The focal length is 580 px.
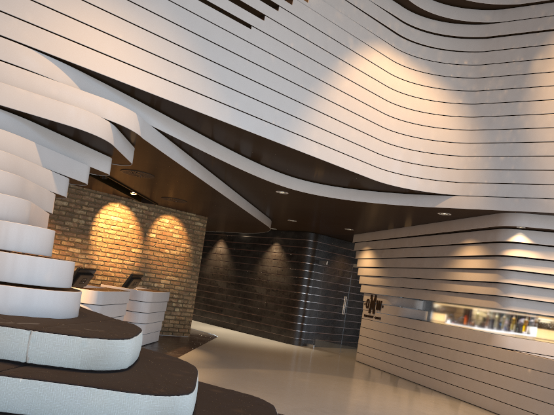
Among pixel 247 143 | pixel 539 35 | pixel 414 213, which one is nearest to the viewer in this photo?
pixel 247 143

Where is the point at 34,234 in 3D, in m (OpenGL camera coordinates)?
(-1.47, -0.16, -3.46)

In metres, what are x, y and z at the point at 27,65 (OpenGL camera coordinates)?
(-1.98, 1.12, -4.68)

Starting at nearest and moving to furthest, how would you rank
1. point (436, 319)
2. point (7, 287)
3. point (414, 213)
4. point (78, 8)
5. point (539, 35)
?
point (7, 287)
point (78, 8)
point (539, 35)
point (414, 213)
point (436, 319)

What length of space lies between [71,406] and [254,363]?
6979 millimetres

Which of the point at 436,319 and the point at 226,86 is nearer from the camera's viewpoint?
the point at 226,86

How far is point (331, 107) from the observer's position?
23.6ft

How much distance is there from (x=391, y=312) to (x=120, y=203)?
5522 millimetres

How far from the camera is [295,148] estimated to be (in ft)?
22.2

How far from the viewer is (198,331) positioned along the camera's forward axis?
13.2m

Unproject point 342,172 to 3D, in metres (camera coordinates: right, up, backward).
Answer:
(0.84, 0.44, -7.64)

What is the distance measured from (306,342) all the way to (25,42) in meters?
10.3

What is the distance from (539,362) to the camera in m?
7.29

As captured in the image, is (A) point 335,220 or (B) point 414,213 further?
(A) point 335,220

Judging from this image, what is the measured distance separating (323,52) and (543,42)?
296 centimetres

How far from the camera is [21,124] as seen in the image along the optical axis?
184 inches

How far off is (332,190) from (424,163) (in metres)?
1.33

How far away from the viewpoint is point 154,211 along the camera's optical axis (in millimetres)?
11235

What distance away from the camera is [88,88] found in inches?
203

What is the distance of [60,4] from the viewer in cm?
487

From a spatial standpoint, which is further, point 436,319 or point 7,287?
point 436,319

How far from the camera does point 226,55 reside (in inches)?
239

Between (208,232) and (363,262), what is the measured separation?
5615mm
